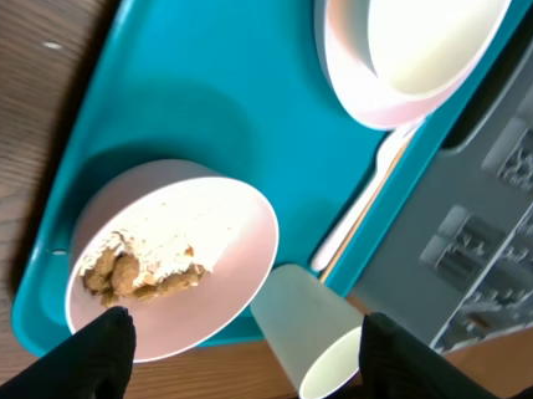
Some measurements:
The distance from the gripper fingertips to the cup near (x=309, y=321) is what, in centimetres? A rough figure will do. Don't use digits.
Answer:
Twenty-one centimetres.
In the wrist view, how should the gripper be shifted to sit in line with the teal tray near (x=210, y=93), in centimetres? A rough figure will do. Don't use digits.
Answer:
Left: two centimetres, up: two centimetres.
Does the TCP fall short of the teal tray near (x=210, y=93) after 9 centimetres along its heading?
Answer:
Yes.
